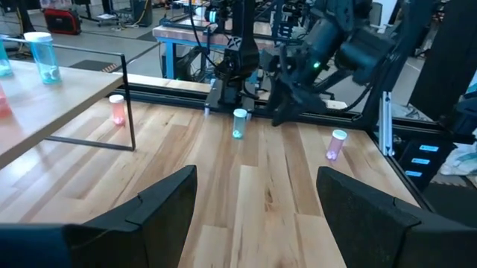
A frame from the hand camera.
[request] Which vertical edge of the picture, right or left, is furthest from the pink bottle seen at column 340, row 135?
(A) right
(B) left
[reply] B
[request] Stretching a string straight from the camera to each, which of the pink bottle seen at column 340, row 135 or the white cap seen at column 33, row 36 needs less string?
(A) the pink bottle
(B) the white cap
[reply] B
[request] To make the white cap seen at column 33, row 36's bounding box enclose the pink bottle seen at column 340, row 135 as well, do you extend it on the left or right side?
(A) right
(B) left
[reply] A
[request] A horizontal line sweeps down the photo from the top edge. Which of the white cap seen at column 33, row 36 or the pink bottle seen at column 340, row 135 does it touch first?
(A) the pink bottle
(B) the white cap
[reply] B
